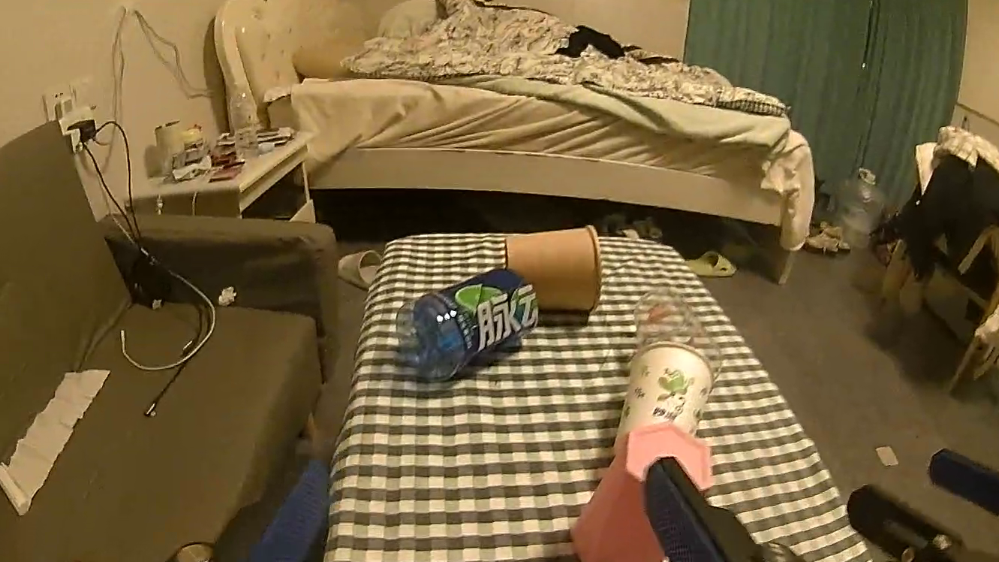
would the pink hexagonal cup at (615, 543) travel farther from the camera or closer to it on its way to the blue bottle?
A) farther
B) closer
A
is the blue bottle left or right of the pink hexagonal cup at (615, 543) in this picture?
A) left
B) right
A
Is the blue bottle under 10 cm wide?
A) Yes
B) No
A
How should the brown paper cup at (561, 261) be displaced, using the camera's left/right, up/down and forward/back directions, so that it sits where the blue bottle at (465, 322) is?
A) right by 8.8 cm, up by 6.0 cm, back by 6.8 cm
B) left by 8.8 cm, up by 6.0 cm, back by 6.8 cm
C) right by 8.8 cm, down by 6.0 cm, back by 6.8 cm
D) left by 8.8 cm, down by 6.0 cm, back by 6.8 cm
D
